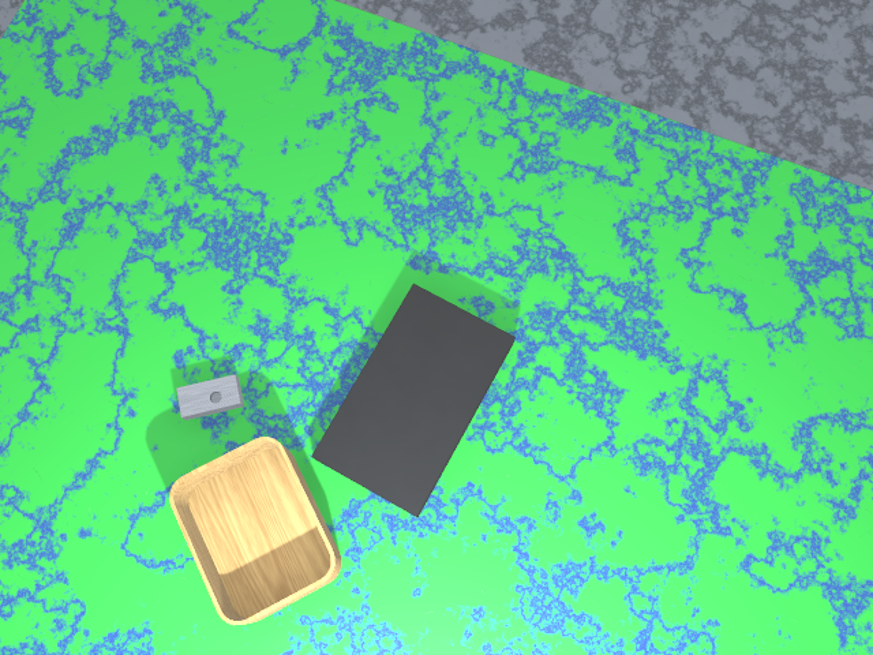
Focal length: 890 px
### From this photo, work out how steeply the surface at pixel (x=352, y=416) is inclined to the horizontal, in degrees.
Around 0°.

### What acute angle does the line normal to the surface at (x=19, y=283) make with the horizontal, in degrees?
Around 90°.

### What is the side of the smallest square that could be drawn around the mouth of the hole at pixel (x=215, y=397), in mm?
Around 14 mm.

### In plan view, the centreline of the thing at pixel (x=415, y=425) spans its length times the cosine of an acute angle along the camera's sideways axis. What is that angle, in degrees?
Around 61°.

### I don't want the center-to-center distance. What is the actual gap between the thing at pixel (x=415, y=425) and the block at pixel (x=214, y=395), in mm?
Around 106 mm.

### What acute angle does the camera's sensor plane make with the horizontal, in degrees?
Around 16°.

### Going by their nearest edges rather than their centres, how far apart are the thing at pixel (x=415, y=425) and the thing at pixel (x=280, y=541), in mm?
Around 21 mm.

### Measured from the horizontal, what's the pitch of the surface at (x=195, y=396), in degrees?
Around 0°.

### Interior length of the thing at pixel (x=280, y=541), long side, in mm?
Around 163 mm.

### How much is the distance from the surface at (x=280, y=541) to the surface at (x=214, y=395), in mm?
Around 187 mm.

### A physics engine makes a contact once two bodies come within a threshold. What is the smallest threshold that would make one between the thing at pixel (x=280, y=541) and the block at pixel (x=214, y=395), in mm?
Around 56 mm.

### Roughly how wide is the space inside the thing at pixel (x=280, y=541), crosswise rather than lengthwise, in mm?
Around 126 mm.

